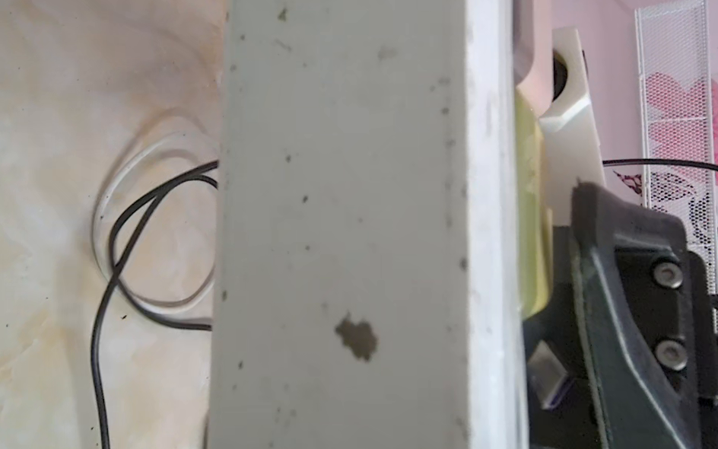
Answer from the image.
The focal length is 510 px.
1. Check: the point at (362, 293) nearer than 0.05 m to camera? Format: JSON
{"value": false}
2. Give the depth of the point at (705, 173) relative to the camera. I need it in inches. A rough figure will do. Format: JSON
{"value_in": 26}
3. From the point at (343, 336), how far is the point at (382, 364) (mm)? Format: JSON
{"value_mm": 6}
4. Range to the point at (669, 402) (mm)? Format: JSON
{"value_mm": 126}
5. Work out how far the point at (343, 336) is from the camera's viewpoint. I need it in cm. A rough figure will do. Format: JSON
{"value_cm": 7}
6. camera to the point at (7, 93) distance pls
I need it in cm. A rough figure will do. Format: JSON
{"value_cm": 21}
